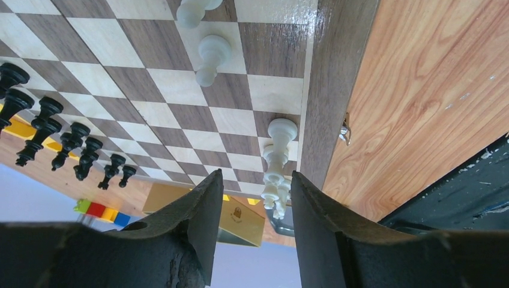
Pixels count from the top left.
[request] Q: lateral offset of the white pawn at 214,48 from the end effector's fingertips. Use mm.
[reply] 19 mm to the left, approximately.
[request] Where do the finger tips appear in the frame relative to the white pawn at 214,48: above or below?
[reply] The finger tips appear below the white pawn at 214,48 in the frame.
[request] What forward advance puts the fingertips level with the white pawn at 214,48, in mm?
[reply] Approx. 30 mm.
